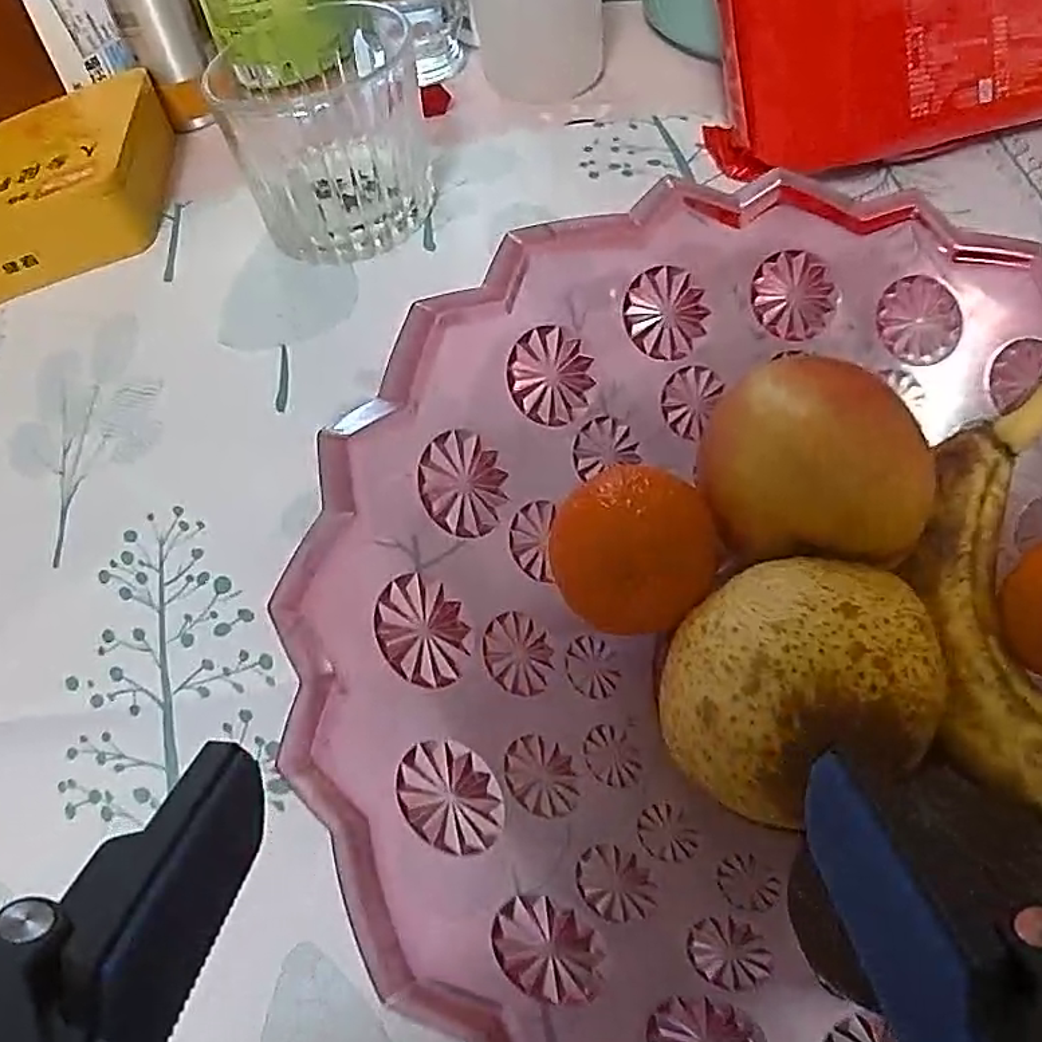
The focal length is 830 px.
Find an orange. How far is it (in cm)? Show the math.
Position in the image: (630, 546)
Endpoints: (549, 549), (719, 549)
Apparent size = 719 - 549 = 170 px
True size ≈ 4.4 cm
Depth = focal length · true size / apparent size = 830 · 4.4 / 170 = 21.5 cm
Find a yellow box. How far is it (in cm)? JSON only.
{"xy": [48, 196], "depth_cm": 30.3}
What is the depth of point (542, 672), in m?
0.22
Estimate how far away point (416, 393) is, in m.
0.22
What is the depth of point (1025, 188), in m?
0.33
